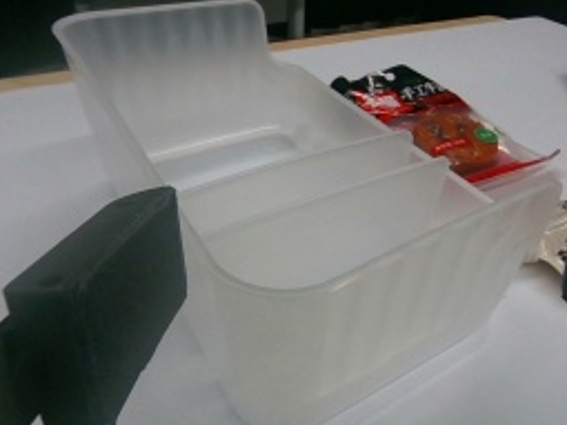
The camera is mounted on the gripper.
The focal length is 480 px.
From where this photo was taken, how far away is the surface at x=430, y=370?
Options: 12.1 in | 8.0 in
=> 8.0 in
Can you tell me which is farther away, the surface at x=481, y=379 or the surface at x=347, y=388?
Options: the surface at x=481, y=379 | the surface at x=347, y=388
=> the surface at x=481, y=379
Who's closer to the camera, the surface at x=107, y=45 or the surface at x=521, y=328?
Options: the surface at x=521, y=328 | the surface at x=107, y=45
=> the surface at x=521, y=328
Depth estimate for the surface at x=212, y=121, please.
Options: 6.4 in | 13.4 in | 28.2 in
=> 13.4 in
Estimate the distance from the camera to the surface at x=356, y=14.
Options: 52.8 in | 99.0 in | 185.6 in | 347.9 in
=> 99.0 in
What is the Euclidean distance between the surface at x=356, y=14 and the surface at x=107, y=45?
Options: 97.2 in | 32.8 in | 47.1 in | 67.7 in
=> 97.2 in
